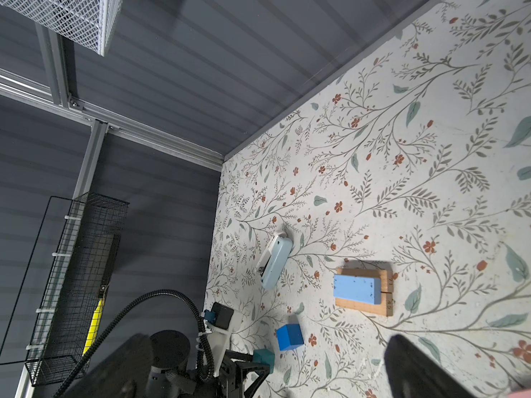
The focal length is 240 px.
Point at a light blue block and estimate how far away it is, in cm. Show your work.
Location: (356, 288)
Endpoints: (334, 287), (380, 291)
Span in the image = sqrt((380 - 334)**2 + (291 - 287)**2) = 46 px
Physical span ~ 6.0 cm
Distance = focal length * physical span / span in the image = 240 * 6.0 / 46 = 31.3 cm
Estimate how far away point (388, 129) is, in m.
0.343
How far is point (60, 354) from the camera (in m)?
0.580
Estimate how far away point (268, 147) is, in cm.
61.2
